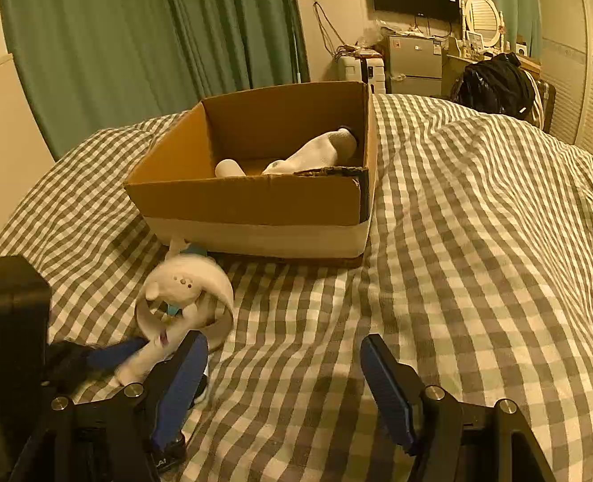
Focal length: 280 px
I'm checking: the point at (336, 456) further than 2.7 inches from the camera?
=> yes
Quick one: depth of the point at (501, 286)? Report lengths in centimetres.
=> Estimated at 12.5 centimetres.
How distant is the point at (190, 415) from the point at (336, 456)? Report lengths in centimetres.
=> About 11.5 centimetres.
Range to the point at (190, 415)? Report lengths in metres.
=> The depth is 0.152 metres.
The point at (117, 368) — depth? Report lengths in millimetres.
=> 168 millimetres from the camera.
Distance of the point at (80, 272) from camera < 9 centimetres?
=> no
